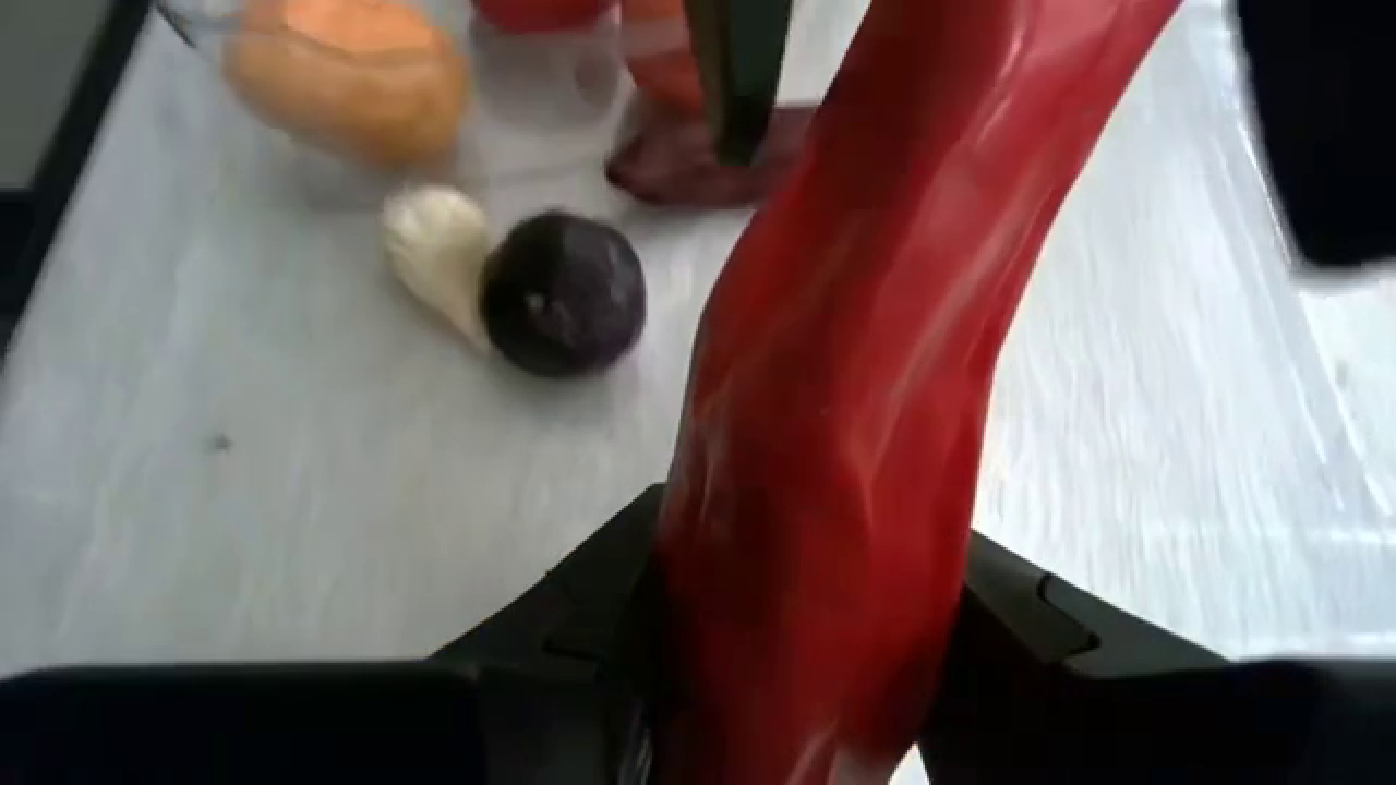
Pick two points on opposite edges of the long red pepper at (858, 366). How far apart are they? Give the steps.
Physical size ≈ 3.0 cm
Edges: (705, 312), (984, 411)
Size in pixels = √((984 − 705)² + (411 − 312)²) = 296 px
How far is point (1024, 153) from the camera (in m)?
0.06
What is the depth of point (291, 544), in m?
0.26
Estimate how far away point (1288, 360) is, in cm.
35.8
